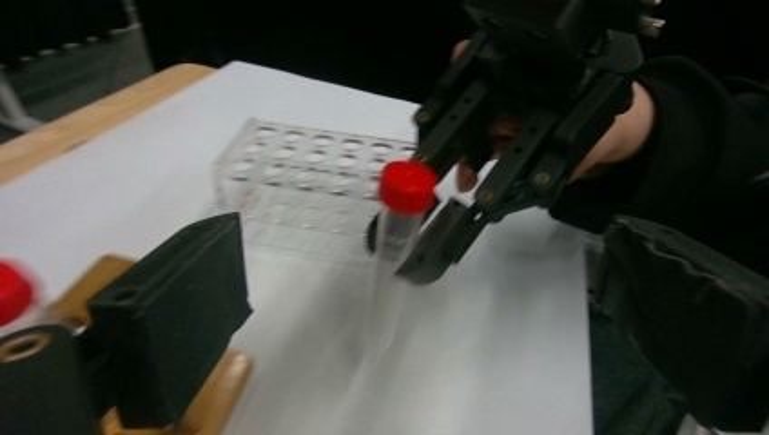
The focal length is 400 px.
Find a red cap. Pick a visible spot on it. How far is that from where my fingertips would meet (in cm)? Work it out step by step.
Where the fingertips would meet: at (418, 244), depth ≈ 11.4 cm
Red cap: at (408, 178), depth ≈ 14.3 cm
Ahead = object depth − fingertip depth = 14.3 − 11.4 = 2.9 cm
Right of the fingertips ≈ -0.1 cm
Down from the fingertips ≈ -2.2 cm
Distance = √(ahead² + right² + down²) = √(2.9² + (-0.1)² + (-2.2)²) = 3.6 cm
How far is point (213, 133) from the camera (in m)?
0.439
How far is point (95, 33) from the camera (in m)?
2.044
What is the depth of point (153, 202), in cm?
34.8
